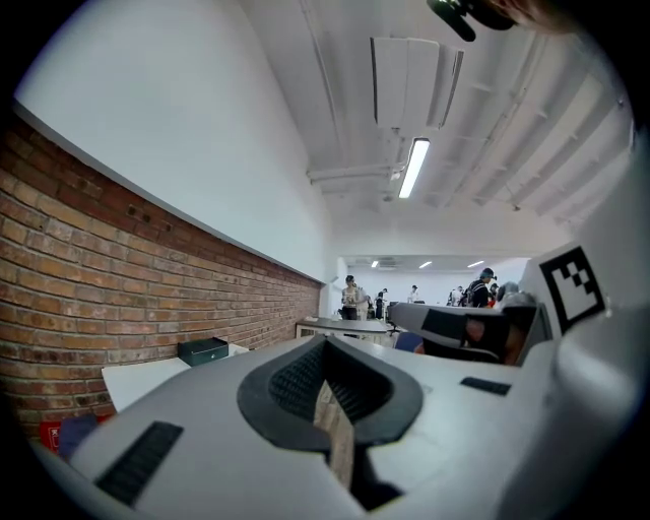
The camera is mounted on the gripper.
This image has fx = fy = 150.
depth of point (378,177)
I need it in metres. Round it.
Its depth is about 2.0 m.
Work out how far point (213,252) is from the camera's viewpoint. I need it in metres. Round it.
Around 0.8 m.
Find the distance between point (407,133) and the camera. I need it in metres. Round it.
About 1.3 m from the camera.
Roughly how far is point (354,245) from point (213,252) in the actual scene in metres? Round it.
Somewhere around 3.1 m.
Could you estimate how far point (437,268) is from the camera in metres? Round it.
Depth: 5.1 m.
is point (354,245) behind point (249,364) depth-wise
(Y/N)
Y.
